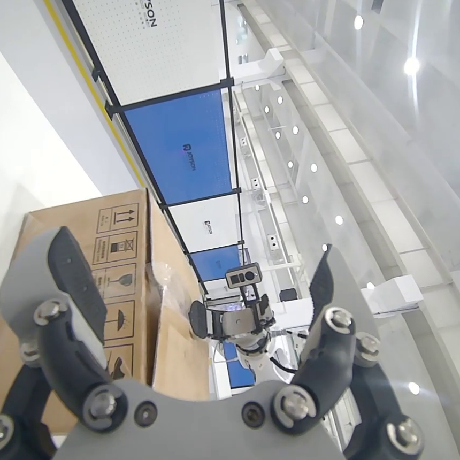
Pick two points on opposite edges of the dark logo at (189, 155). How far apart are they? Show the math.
Physical size ≈ 33.7 cm
Endpoints: (186, 143), (193, 170)
Apparent size = √((193 - 186)² + (170 - 143)²) = 28 px
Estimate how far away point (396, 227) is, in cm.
453.4
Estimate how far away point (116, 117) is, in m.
2.476
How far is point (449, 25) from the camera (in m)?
3.054
